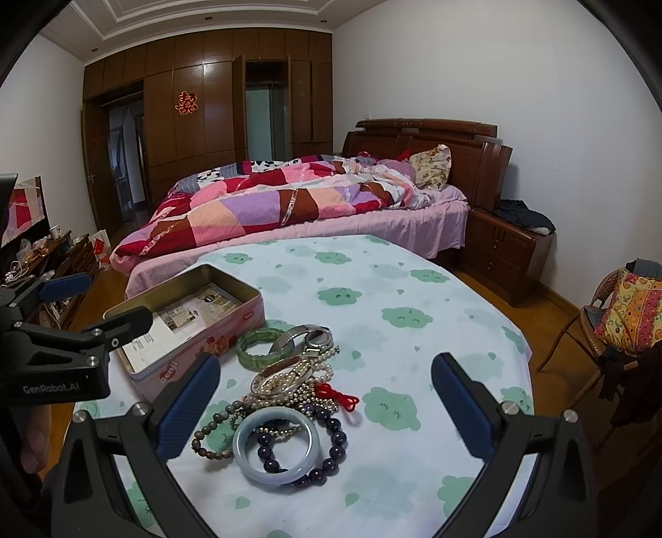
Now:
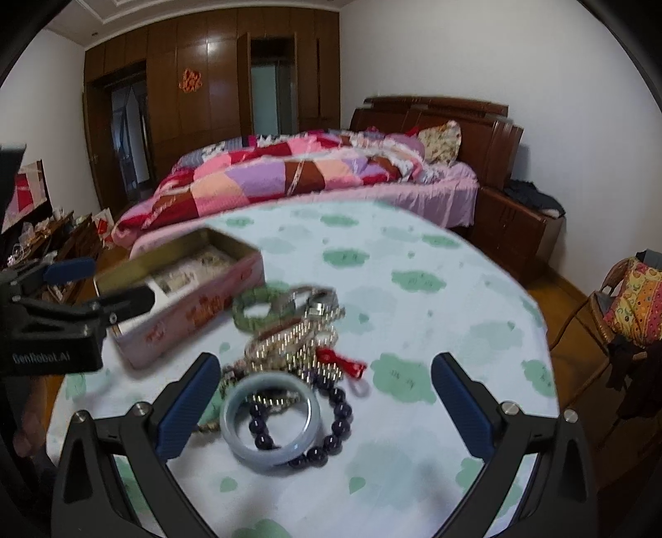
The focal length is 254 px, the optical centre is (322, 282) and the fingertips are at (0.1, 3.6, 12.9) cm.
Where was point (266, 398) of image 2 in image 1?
[272, 430]
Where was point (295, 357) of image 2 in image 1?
[296, 393]
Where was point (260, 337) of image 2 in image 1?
[264, 373]
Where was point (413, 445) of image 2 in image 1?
[400, 466]
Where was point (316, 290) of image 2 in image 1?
[313, 330]
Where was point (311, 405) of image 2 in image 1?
[311, 433]
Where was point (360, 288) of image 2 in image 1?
[353, 326]
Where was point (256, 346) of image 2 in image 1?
[261, 382]
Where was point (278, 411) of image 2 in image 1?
[283, 439]
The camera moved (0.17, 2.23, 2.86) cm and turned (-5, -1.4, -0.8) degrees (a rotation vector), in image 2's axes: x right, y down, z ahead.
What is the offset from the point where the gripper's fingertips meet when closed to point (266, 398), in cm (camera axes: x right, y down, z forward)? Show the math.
Same point in image 1: (272, 430)
Lens distortion: too large to triangulate
Estimated depth ~ 17.8 cm
Right of the camera ~ -4.4 cm
Down from the camera ~ 9.0 cm
From the fingertips = (right, down, depth) - fingertips = (-4.4, 9.0, 17.8) - (0.1, 3.6, 12.9) = (-4.5, 5.4, 4.9) cm
Would closing now pinch that exact spot? no
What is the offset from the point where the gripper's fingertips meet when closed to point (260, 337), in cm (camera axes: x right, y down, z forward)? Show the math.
Same point in image 1: (264, 373)
Lens distortion: too large to triangulate
Estimated depth ~ 23.0 cm
Right of the camera ~ -5.8 cm
Down from the camera ~ 5.2 cm
From the fingertips = (right, down, depth) - fingertips = (-5.8, 5.2, 23.0) - (0.1, 3.6, 12.9) = (-5.9, 1.6, 10.1) cm
Would closing now pinch that exact spot? no
